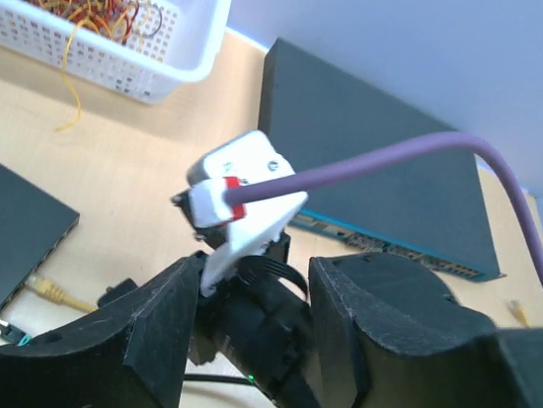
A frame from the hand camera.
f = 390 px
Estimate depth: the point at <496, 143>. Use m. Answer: 0.778 m
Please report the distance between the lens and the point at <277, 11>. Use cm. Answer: 58.5 cm
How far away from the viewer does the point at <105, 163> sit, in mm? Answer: 422 mm
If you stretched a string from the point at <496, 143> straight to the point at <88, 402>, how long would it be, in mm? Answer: 877 mm
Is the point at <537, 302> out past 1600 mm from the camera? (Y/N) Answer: N
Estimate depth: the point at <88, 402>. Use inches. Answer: 2.3 in
